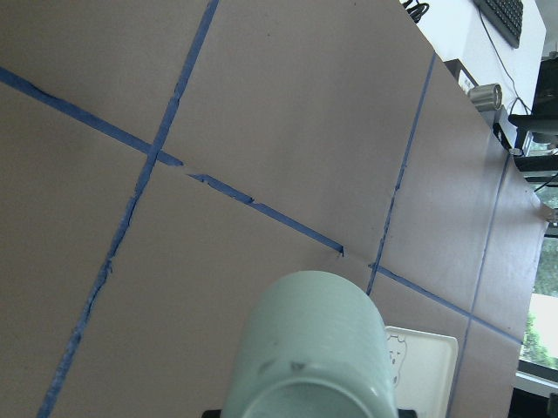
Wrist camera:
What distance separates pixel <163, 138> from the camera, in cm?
I'd say 38.7 cm.
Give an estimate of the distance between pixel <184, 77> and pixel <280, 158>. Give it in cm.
About 14.7 cm, straight-line.
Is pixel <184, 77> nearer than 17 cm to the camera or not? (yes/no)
No.
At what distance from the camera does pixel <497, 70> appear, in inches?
Around 45.6 in.
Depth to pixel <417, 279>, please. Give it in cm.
Roughly 72.1 cm.
